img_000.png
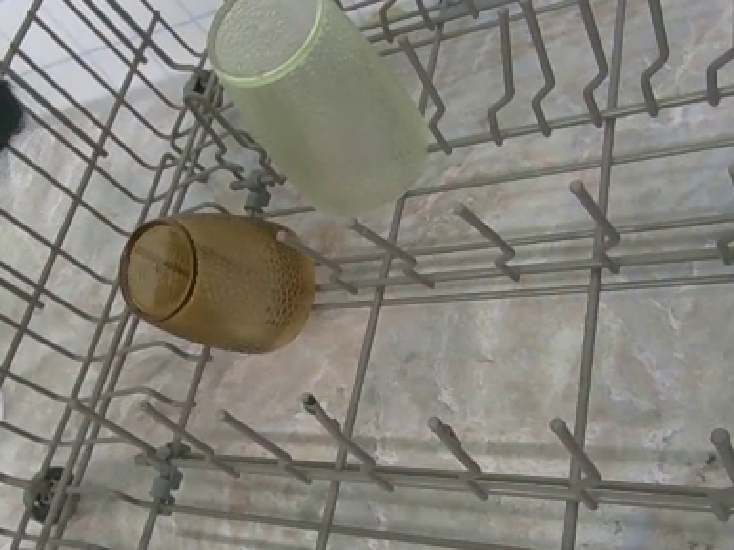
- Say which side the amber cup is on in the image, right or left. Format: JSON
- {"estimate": "left"}
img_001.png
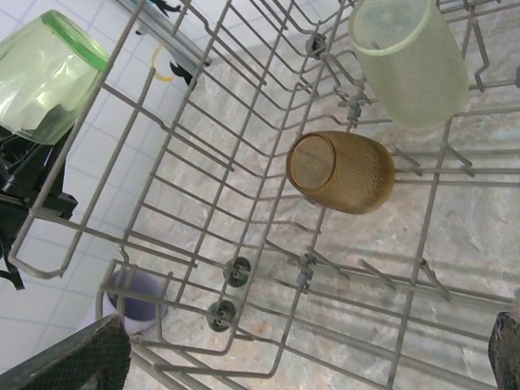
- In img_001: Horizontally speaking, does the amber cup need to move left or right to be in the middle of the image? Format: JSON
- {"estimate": "left"}
